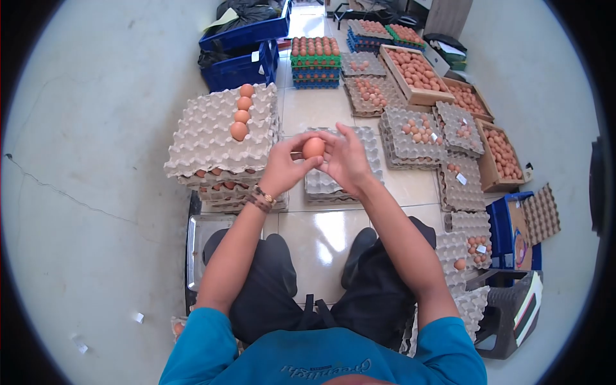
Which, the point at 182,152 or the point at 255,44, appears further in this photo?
the point at 255,44

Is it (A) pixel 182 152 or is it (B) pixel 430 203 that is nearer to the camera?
(A) pixel 182 152

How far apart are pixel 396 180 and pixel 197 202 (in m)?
0.97

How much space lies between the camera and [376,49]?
1.19 meters

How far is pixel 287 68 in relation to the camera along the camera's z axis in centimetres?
122.4

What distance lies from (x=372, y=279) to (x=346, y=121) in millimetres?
878

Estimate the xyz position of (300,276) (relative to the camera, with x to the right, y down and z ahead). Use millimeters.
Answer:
(-12, 366, 744)

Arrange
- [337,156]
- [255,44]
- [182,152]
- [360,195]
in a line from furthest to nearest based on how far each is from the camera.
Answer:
[255,44], [182,152], [337,156], [360,195]

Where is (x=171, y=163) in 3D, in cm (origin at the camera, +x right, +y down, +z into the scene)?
(-34.9, -6.0, 43.3)

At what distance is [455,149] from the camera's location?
851 millimetres

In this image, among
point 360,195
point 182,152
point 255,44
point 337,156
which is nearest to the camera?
point 360,195

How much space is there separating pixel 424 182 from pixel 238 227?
93.3 cm

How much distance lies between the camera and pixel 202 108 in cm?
52.9

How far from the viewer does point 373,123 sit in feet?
3.33

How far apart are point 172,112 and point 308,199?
2.263 feet

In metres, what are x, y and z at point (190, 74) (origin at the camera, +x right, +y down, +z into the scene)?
(-0.531, -0.525, 0.699)

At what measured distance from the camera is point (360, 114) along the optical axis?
1011 millimetres

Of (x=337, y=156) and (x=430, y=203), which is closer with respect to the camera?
(x=337, y=156)

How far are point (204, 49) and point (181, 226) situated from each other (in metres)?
0.84

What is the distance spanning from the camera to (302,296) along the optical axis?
70.2cm

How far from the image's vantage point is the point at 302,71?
1024 millimetres

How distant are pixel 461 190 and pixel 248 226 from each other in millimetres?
998

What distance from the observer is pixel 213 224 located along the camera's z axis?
0.74 meters
